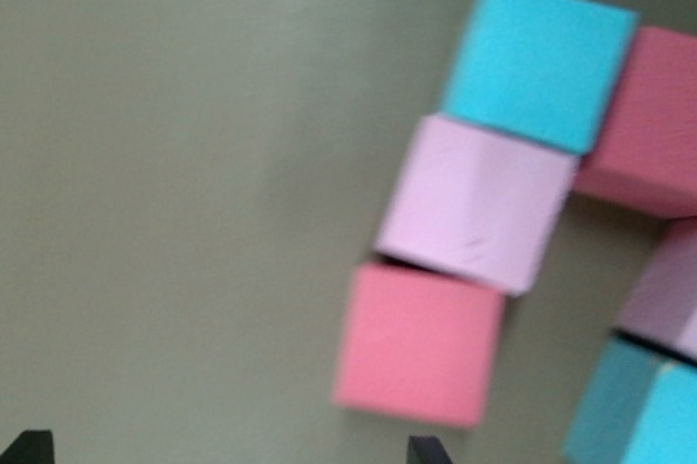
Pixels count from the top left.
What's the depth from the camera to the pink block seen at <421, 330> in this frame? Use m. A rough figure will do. 0.25 meters.
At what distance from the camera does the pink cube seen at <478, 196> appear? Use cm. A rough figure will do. 25 centimeters or so.
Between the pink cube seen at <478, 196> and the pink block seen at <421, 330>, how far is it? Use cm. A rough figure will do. Roughly 6 centimeters in a straight line.
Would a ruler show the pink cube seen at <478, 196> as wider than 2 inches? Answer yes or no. yes
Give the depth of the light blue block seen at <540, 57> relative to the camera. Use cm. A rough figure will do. Somewhere near 24 centimeters.
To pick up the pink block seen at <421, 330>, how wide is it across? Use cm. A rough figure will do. About 6 centimeters across.
